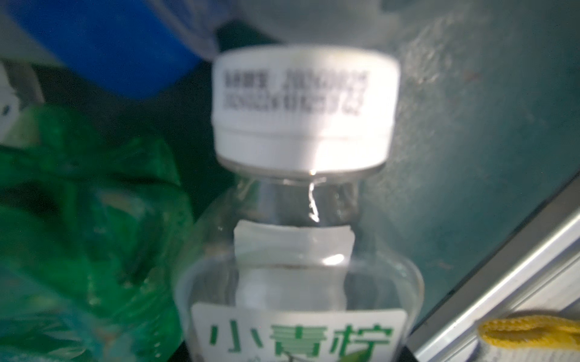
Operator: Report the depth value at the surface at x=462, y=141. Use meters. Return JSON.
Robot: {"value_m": 0.072}
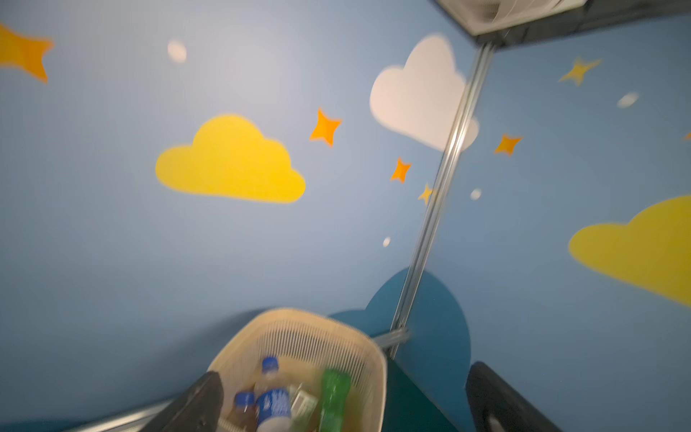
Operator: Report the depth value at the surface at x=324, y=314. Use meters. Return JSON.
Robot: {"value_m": 0.665}
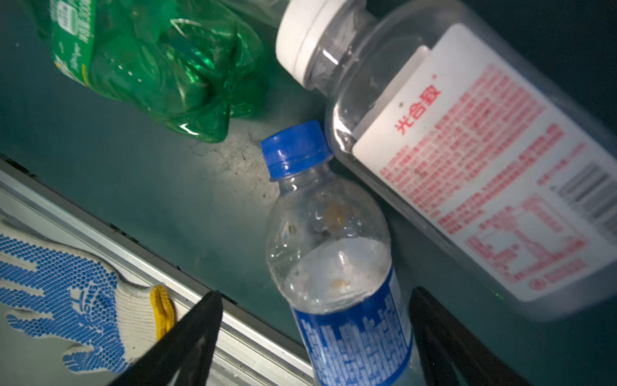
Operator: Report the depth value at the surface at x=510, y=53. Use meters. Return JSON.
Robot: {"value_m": 0.070}
